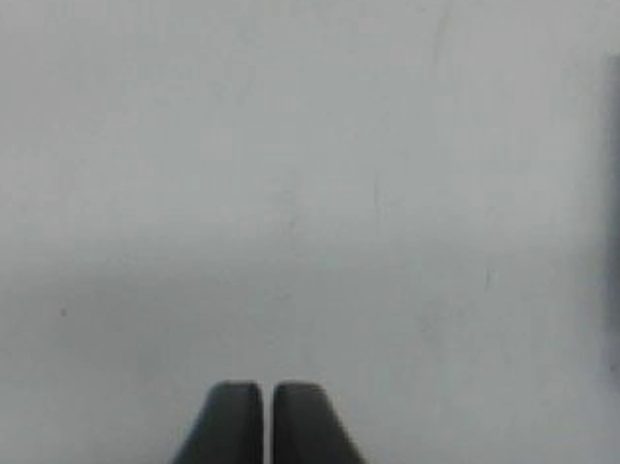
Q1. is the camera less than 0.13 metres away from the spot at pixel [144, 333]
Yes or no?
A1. No

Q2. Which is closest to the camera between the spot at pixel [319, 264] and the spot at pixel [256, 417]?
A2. The spot at pixel [256, 417]

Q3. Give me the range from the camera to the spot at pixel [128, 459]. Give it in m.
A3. 0.249 metres

